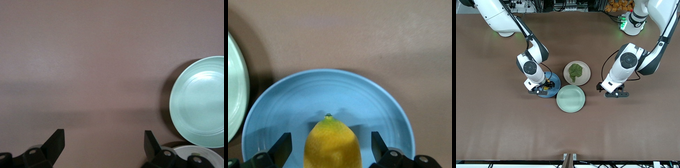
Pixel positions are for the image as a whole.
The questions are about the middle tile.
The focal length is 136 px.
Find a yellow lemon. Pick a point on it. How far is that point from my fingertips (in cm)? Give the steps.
Where the fingertips would meet: at (331, 133), depth ≈ 16.4 cm
Yellow lemon: at (332, 145), depth ≈ 12.1 cm
Ahead = object depth - fingertip depth = 12.1 - 16.4 = -4.3 cm
Right of the fingertips ≈ 0.3 cm
Down from the fingertips ≈ -0.5 cm
Distance = √(ahead² + right² + down²) = √((-4.3)² + 0.3² + (-0.5)²) = 4.3 cm
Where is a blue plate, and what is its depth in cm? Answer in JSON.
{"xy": [298, 101], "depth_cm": 16.2}
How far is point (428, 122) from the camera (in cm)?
17.1
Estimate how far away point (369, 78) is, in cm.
16.4
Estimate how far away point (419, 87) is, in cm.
16.4
